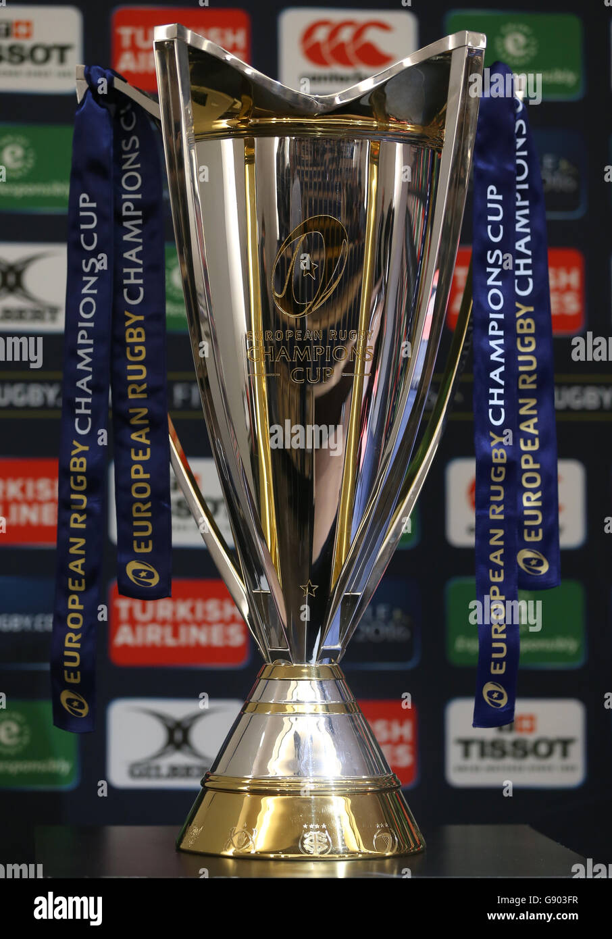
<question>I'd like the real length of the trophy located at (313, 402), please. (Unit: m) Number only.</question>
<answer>0.65</answer>
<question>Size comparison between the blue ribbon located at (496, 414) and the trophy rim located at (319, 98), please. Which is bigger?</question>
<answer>blue ribbon</answer>
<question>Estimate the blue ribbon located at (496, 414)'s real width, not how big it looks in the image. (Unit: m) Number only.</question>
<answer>0.03</answer>
